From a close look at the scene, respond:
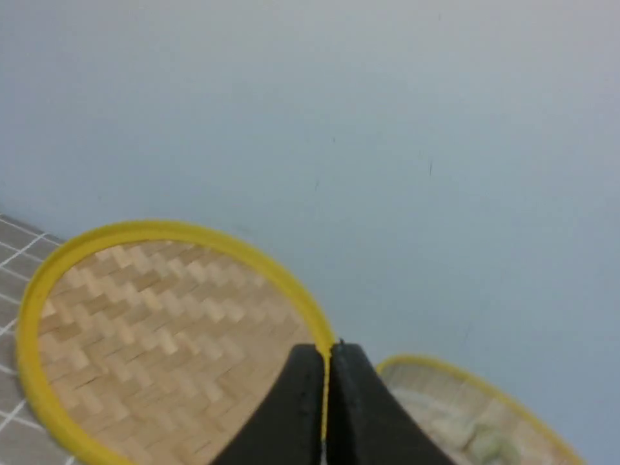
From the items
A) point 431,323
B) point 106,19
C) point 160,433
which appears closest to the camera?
point 160,433

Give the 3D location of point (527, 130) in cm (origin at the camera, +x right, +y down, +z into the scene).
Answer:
(21.8, -10.2, 58.6)

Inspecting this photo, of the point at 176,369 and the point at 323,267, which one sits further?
the point at 323,267

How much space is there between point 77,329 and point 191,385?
9.7 cm

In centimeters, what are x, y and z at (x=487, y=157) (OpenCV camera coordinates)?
(18.1, -7.6, 59.5)

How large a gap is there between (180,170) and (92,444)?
0.30m

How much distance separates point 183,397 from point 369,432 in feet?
1.30

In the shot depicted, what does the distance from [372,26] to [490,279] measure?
0.29 m

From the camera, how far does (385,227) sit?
0.62 metres

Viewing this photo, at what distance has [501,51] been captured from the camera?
562mm

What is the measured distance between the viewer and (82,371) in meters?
0.42

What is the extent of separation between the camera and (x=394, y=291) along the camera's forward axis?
0.64 metres

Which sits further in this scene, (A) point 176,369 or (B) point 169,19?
(B) point 169,19

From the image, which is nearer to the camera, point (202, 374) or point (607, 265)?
point (202, 374)

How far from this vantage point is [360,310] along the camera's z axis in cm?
64.9

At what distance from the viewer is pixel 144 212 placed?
0.61 metres

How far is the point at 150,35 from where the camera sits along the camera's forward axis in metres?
0.56

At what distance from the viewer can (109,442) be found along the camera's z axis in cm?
38.4

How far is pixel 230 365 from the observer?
1.623 feet

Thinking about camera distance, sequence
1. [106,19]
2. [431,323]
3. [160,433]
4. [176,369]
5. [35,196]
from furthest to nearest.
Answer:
[431,323]
[35,196]
[106,19]
[176,369]
[160,433]

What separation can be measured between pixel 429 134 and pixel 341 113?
0.09 meters

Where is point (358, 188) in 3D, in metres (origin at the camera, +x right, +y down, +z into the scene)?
(0.050, -0.046, 0.605)

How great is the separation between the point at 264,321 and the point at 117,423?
172 millimetres
